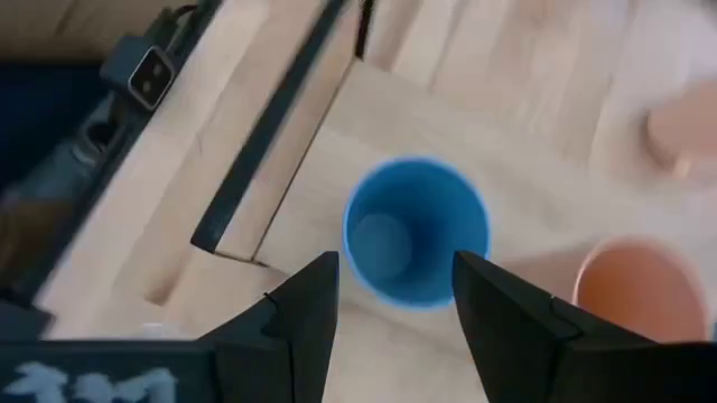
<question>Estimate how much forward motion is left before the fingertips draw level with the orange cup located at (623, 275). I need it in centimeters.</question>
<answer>8.9 centimeters</answer>
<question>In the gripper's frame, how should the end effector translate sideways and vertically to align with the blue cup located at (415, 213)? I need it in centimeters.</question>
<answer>right by 3.1 centimeters / down by 4.7 centimeters</answer>
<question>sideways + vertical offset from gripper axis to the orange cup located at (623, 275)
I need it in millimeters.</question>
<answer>right by 146 millimeters / down by 60 millimeters</answer>
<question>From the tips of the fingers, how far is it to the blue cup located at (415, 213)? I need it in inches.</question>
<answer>6.6 inches</answer>
